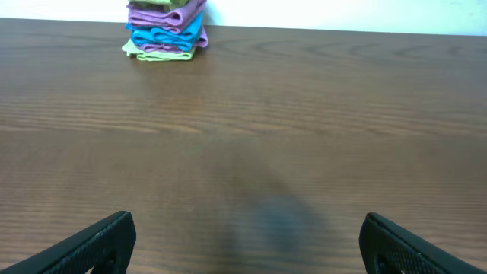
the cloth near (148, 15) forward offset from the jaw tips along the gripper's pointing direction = 14.7 inches
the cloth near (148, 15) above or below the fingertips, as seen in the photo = above
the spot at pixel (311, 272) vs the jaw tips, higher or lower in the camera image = lower
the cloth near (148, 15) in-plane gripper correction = 6.2 inches left and 2.9 inches up
